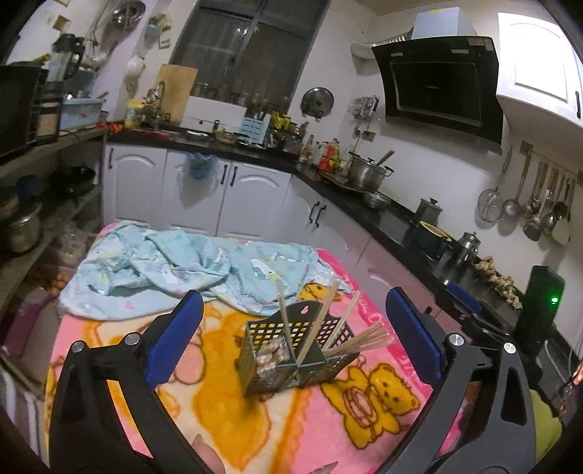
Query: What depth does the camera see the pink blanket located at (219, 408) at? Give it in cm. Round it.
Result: Around 25 cm.
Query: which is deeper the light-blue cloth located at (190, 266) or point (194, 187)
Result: The farther one is point (194, 187).
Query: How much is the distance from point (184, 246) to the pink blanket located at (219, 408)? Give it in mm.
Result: The distance is about 386 mm.
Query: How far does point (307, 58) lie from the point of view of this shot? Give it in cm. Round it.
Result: About 157 cm.
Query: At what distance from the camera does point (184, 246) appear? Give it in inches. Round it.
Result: 20 in or so.
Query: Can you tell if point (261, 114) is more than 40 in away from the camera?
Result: yep
